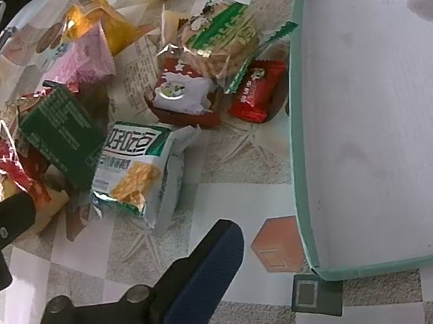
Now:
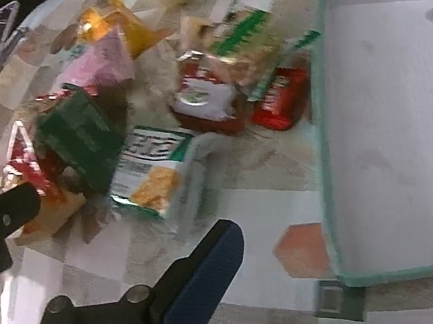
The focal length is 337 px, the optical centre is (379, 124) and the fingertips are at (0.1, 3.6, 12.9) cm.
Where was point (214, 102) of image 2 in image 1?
[191, 96]
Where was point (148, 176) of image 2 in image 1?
[126, 171]
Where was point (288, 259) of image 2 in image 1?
[266, 254]
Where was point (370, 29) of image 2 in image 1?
[350, 20]
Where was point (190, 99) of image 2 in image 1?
[168, 93]
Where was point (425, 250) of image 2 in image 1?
[404, 244]
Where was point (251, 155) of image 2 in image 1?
[228, 148]
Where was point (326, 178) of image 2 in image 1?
[300, 171]
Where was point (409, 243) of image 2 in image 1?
[386, 236]
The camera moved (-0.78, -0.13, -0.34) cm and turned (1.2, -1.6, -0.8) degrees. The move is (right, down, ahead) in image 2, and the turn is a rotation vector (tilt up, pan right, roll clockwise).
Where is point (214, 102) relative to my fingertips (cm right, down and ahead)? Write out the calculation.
Same point in image 1: (191, 96)
Lens distortion: too large to triangulate
Depth ≈ 18.5 cm
Right of the camera ≈ -10.0 cm
Down from the camera ≈ -1.3 cm
From the fingertips = (right, down, depth) - fingertips = (-10.0, -1.3, 18.5) - (0.1, 3.6, 12.9) = (-10.1, -4.9, 5.6) cm
If I closed now, would that point be between the fingertips? no
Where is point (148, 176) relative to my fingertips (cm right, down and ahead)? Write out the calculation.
Same point in image 1: (126, 171)
Lens distortion: too large to triangulate
Depth ≈ 15.3 cm
Right of the camera ≈ -12.8 cm
Down from the camera ≈ 2.9 cm
From the fingertips = (right, down, depth) - fingertips = (-12.8, 2.9, 15.3) - (0.1, 3.6, 12.9) = (-12.9, -0.7, 2.4) cm
If I closed now, would that point be between the fingertips? no
